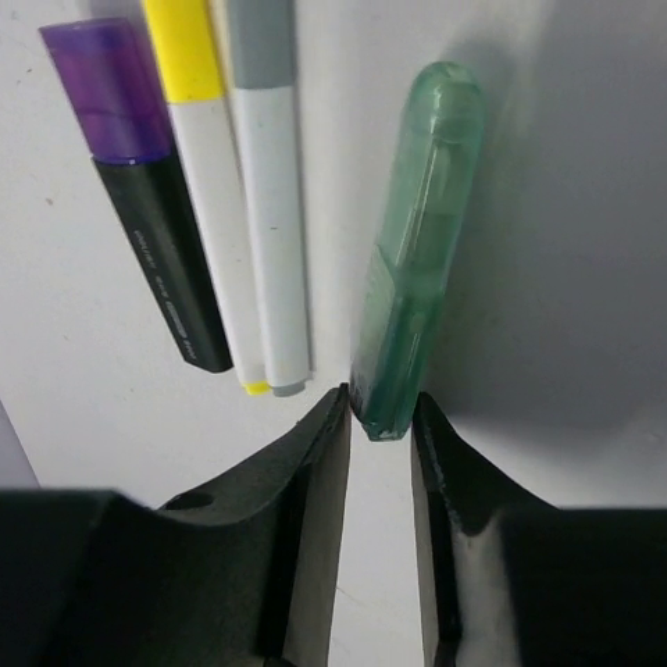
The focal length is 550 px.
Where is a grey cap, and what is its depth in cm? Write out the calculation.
Position in the image: (261, 24)
Edges: (229, 44), (293, 44)
Span in the image = 293 - 229 = 64 px
Real span: about 1.3 cm
Depth = focal length * real span / span in the image = 550 * 1.3 / 64 = 11.2 cm
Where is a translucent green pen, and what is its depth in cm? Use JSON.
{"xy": [441, 125], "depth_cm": 9.5}
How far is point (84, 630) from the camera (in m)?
0.036
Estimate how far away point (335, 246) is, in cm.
13.8
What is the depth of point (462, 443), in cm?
10.4
